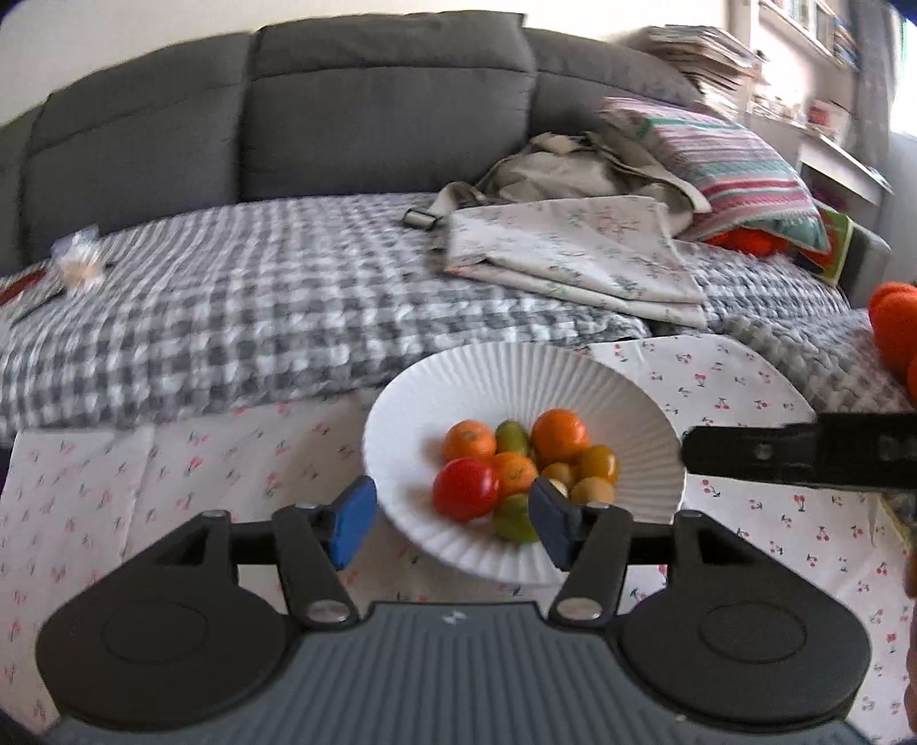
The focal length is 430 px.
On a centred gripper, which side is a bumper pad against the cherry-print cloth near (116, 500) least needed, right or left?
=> right
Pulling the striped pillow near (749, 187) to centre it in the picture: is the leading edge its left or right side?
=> left
